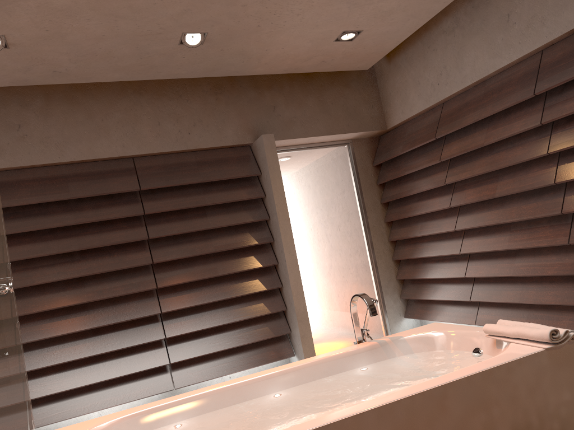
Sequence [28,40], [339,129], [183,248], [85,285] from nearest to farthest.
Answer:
[28,40] < [85,285] < [183,248] < [339,129]

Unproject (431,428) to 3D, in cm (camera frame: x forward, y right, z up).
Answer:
(165, 48, -71)

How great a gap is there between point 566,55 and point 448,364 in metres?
2.02

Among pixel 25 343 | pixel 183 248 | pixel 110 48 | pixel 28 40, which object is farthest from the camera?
pixel 183 248

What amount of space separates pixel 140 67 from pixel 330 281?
8.10ft

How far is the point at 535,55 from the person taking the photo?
10.6 feet

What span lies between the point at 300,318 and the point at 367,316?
4.39ft

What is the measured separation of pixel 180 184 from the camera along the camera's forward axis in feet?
12.8

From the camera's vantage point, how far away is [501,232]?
360 centimetres

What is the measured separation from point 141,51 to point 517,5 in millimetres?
2453

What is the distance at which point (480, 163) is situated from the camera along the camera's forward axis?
144 inches

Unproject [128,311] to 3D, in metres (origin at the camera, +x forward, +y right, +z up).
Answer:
(3.66, -1.17, -0.71)

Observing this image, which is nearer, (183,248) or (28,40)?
(28,40)

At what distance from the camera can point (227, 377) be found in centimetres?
399

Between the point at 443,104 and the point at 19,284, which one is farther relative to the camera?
the point at 443,104

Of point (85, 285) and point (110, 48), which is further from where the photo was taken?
point (85, 285)

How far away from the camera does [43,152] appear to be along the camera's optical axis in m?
3.64

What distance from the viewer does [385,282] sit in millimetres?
4801

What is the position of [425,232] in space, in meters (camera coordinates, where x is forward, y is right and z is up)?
(4.33, 1.20, -0.15)

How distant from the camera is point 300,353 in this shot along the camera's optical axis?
12.9ft

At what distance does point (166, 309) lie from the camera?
147 inches

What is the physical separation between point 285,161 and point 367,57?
117 centimetres

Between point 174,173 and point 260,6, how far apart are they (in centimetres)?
153
